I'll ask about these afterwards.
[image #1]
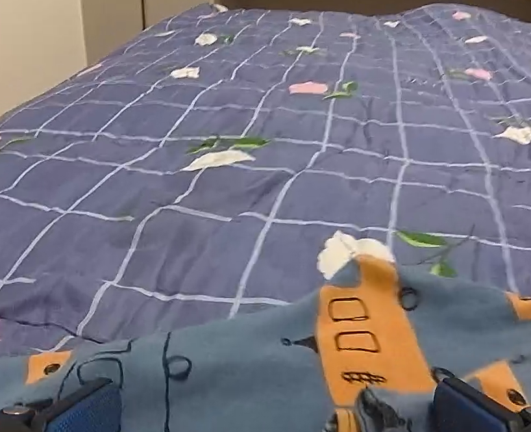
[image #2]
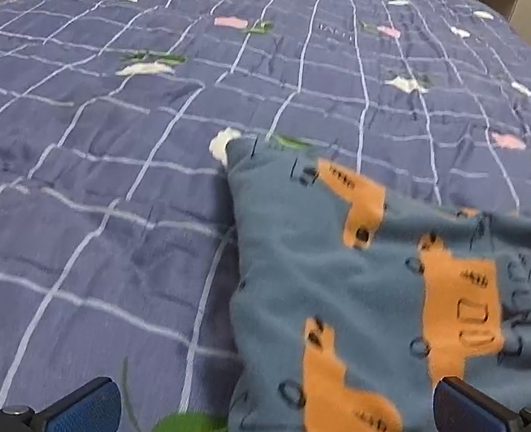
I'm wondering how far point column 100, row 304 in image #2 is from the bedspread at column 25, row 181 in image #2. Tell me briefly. Straight line: 0.107 m.
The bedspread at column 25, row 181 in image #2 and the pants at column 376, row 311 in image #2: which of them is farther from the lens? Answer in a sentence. My answer is the bedspread.
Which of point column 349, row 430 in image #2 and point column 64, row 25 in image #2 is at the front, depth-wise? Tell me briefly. Going with point column 349, row 430 in image #2.
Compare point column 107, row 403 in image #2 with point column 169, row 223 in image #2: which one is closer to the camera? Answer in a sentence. Point column 107, row 403 in image #2 is nearer.
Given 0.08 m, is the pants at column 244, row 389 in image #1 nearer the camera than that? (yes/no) No
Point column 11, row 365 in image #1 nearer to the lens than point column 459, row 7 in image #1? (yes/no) Yes
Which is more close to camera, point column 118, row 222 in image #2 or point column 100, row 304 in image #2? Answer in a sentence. Point column 100, row 304 in image #2 is nearer.
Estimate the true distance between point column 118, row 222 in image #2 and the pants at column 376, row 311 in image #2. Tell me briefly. approx 0.142 m
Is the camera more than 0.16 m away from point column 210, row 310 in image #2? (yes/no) Yes
